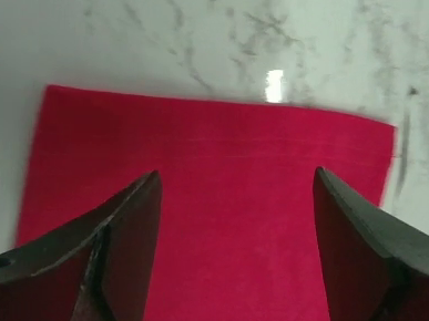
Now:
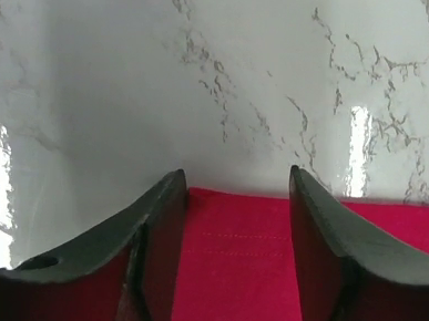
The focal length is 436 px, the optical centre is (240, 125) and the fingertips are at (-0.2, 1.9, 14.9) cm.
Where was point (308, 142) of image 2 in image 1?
[185, 39]
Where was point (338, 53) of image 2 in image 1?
out of view
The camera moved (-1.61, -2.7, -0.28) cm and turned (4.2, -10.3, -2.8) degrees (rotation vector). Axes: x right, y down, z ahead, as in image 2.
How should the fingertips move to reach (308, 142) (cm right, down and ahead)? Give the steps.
In image 1: (185, 39)
Lens distortion: small
With the camera's turn undone = (185, 39) rotated by (-4.2, 10.3, 2.8) degrees = (267, 72)
Shift in y = 72 − 142 = -70 px
Pixels from centre = 72 − 125 = -53 px
Depth = (focal length × move down − pixels from centre × move ahead) ÷ shift = (436 × (-2.7) − (-53) × (-0.28)) ÷ (-70) = (-1177.2 − 14.84) ÷ (-70) = -1192.04 ÷ (-70) = 17.0 cm
Right of the camera = (x − centre x) × depth ÷ focal length = (308 − 240) × 17.0 ÷ 436 = 2.7 cm
Down from the camera = (y − centre y) × depth ÷ focal length = (142 − 125) × 17.0 ÷ 436 = 0.7 cm
From the fingertips = (right, down, depth) − fingertips = (2.7, 0.7, 17.0) − (-0.2, 1.9, 14.9) = (2.9, -1.2, 2.1) cm
Between the fingers? no
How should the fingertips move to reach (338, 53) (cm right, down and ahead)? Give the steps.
In image 1: out of view, so can't triangulate
Depth ≈ 16.5 cm
Right of the camera = (x − centre x) × depth ÷ focal length = (338 − 240) × 16.5 ÷ 436 = 3.7 cm
Down from the camera = (y − centre y) × depth ÷ focal length = (53 − 125) × 16.5 ÷ 436 = -2.7 cm
From the fingertips = (right, down, depth) − fingertips = (3.7, -2.7, 16.5) − (-0.2, 1.9, 14.9) = (3.9, -4.6, 1.6) cm
Between the fingers? no
